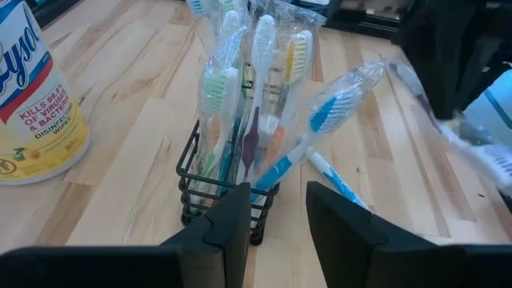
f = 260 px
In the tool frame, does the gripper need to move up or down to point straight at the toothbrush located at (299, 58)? up
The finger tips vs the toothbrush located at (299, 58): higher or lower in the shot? lower
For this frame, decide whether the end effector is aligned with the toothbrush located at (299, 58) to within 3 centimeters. nope
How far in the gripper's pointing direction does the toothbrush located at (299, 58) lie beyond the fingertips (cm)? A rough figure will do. 6 centimeters
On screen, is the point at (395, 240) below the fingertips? yep
